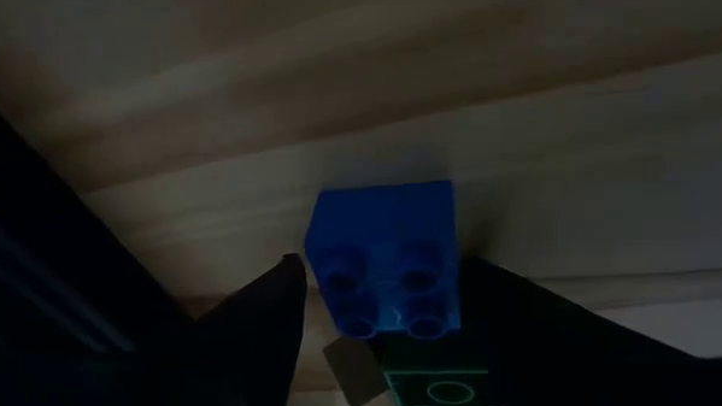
Q: What is the depth value of the spot at pixel [3, 252]? A rough figure will do. Reply in plain English.
A: The spot at pixel [3, 252] appears at a camera distance of 10 centimetres.
Q: The spot at pixel [698, 82] is how far from the camera? A rough figure will do. Reply in plain English.
A: The estimated depth of the spot at pixel [698, 82] from the camera is 7 centimetres.
Q: Between the spot at pixel [3, 252] and the spot at pixel [403, 28], what's the distance? A rough figure will do. Reply in plain English.
A: distance from the spot at pixel [3, 252] to the spot at pixel [403, 28] is roughly 12 centimetres
